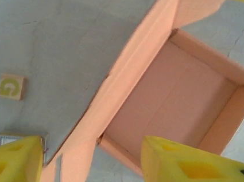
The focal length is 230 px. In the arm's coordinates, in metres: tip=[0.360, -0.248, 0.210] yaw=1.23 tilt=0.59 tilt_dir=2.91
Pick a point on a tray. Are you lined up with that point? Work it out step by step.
Tray: pixel (179, 97)
Where the gripper would land: (101, 111)
Error right in the picture ≈ 0.094 m
Error up in the picture ≈ 0.016 m
Picture right, in the arm's axes = (cos(yaw), sin(yaw)) = (cos(1.23), sin(1.23)) = (0.334, 0.942)
Picture up, in the arm's axes = (-sin(yaw), cos(yaw)) = (-0.942, 0.334)
Move = error right · picture right + error up · picture up = 0.094 · (0.334, 0.942) + 0.016 · (-0.942, 0.334) = (0.016, 0.094) m
Target = tip + move = (0.360, -0.248) + (0.016, 0.094) = (0.376, -0.154) m
Distance to move = √(0.016² + 0.094²) = 0.095 m
Lined up (within 0.02 m)? 0.095 ≥ 0.02, so no
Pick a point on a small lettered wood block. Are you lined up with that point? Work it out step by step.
Small lettered wood block: pixel (11, 87)
Where the gripper would land: (101, 111)
Error right in the picture ≈ -0.110 m
Error up in the picture ≈ 0.031 m
Picture right, in the arm's axes = (cos(yaw), sin(yaw)) = (cos(1.23), sin(1.23)) = (0.334, 0.942)
Picture up, in the arm's axes = (-sin(yaw), cos(yaw)) = (-0.942, 0.334)
Move = error right · picture right + error up · picture up = -0.110 · (0.334, 0.942) + 0.031 · (-0.942, 0.334) = (-0.066, -0.093) m
Target = tip + move = (0.360, -0.248) + (-0.066, -0.093) = (0.294, -0.341) m
Distance to move = √((-0.066)² + (-0.093)²) = 0.114 m
Lined up (within 0.02 m)? 0.114 ≥ 0.02, so no
